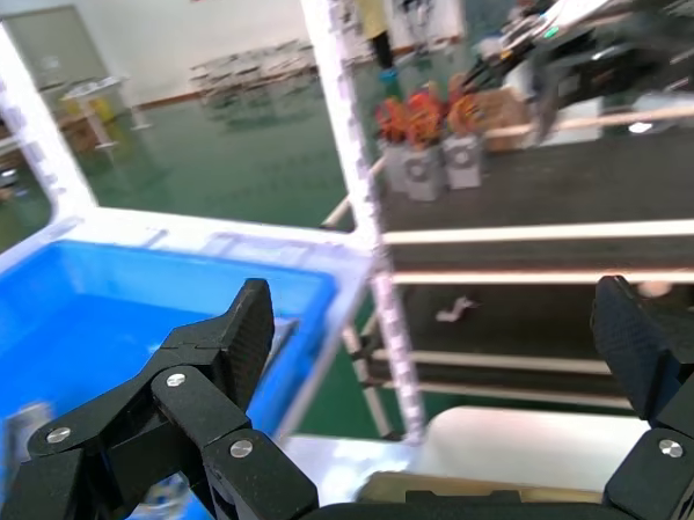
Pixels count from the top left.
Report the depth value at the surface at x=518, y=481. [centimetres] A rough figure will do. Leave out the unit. 63
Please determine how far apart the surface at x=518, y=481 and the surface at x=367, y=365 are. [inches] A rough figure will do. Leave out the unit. 32
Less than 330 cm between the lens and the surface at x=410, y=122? Yep
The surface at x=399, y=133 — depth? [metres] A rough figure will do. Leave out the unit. 1.47
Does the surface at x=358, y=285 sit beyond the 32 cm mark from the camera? Yep
